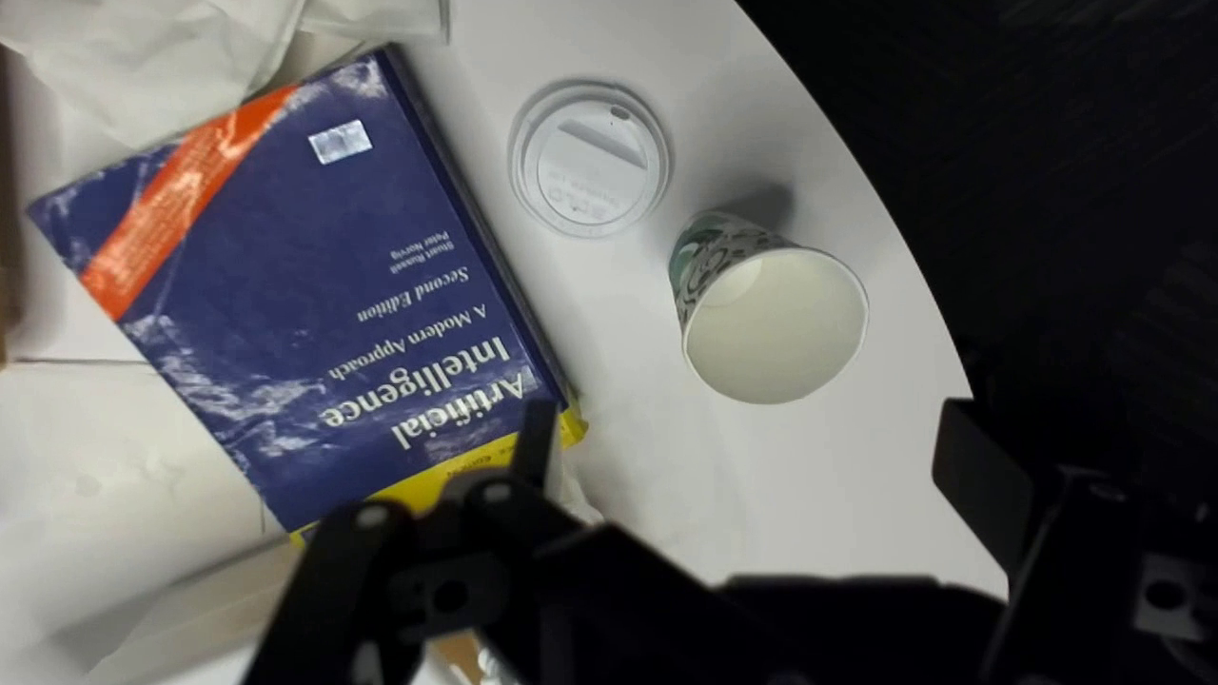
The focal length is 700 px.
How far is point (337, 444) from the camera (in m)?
0.393
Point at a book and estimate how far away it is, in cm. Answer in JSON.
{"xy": [304, 284], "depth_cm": 35.1}
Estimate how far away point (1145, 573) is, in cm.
9.3
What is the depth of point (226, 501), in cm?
46.1
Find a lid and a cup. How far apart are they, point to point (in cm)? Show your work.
Lid: at (590, 159), depth ~ 36.7 cm
Cup: at (769, 308), depth ~ 35.6 cm
Offset across the image ~ 12.1 cm
Depth offset = 36.7 - 35.6 = 1.1 cm
Total distance = sqrt(offset across the image**2 + depth offset**2) = sqrt(12.1**2 + 1.1**2) = 12.1 cm
